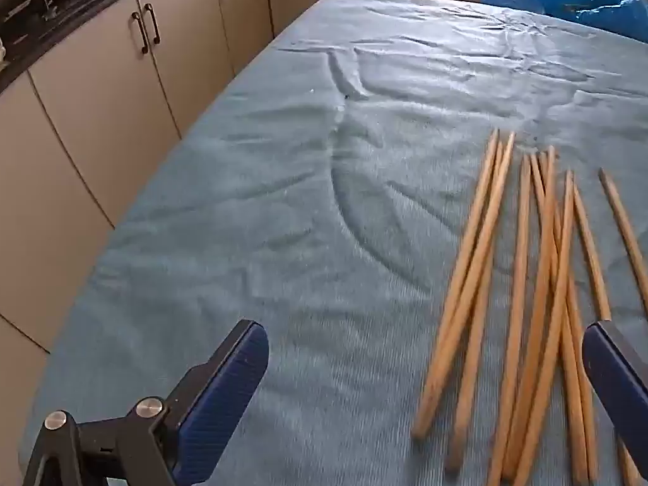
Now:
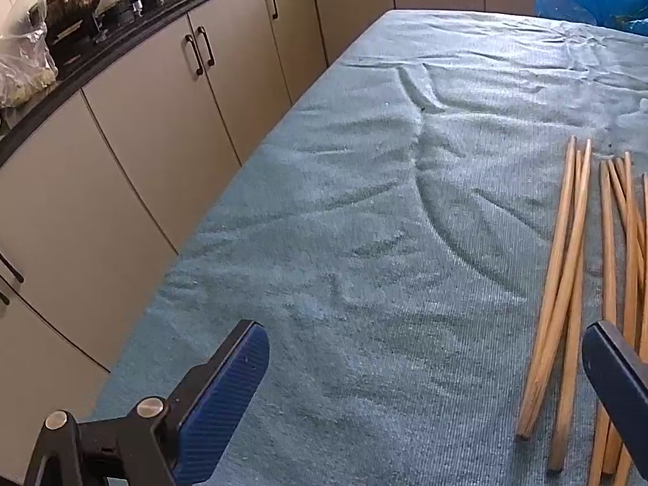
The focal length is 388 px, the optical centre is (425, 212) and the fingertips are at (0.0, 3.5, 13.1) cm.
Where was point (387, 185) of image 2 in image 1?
[303, 175]
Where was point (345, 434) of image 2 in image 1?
[250, 428]
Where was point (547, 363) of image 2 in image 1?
[447, 363]
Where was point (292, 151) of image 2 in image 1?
[213, 140]
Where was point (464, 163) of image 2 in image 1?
[381, 154]
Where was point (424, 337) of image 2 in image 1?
[327, 333]
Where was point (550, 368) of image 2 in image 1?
[449, 368]
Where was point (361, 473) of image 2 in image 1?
[266, 467]
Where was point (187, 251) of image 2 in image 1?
[112, 242]
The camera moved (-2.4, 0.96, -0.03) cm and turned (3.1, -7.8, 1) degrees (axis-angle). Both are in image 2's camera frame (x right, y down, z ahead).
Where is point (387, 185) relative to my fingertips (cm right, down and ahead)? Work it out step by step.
Same point in image 1: (303, 175)
Lens distortion: too large to triangulate
Estimated depth ≈ 28.1 cm
Right of the camera = (x - centre x) · depth / focal length = (387 - 425) · 28.1 / 388 = -2.8 cm
Down from the camera = (y - centre y) · depth / focal length = (185 - 212) · 28.1 / 388 = -2.0 cm
From the fingertips = (right, down, depth) - fingertips = (-2.8, -2.0, 28.1) - (0.0, 3.5, 13.1) = (-2.8, -5.5, 15.0) cm
Between the fingers? no
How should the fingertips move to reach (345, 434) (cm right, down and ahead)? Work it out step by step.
Same point in image 1: (250, 428)
Lens distortion: too large to triangulate
Estimated depth ≈ 15.7 cm
Right of the camera ≈ -3.8 cm
Down from the camera ≈ 10.4 cm
From the fingertips = (right, down, depth) - fingertips = (-3.8, 10.4, 15.7) - (0.0, 3.5, 13.1) = (-3.8, 6.9, 2.6) cm
Between the fingers? no
